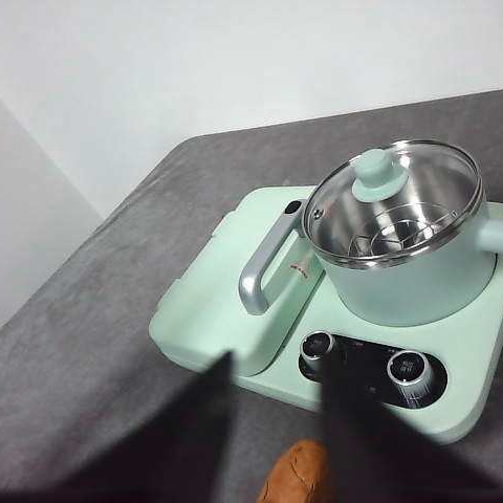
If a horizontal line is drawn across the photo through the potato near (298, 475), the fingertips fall above it.
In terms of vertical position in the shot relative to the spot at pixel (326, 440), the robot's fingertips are further up.
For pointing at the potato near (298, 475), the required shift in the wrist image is down.
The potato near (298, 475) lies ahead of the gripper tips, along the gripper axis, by 0.183 m.
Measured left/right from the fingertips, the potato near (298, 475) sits 0.020 m right.
